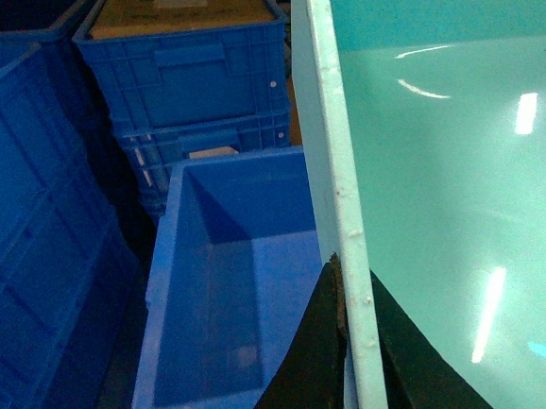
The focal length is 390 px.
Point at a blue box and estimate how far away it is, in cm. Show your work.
Position in the image: (171, 78)
Opposite edges: (88, 63), (285, 34)
Size in pixels = sqrt((285 - 88)^2 + (63 - 34)^2) = 199 px
True size: about 30.2 cm
Depth = focal length * true size / size in pixels = 390 * 30.2 / 199 = 59.2 cm
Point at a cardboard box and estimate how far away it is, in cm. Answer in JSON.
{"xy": [149, 3], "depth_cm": 70.6}
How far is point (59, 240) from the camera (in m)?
0.559
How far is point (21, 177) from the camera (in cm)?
48.9
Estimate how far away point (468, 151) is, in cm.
17.2
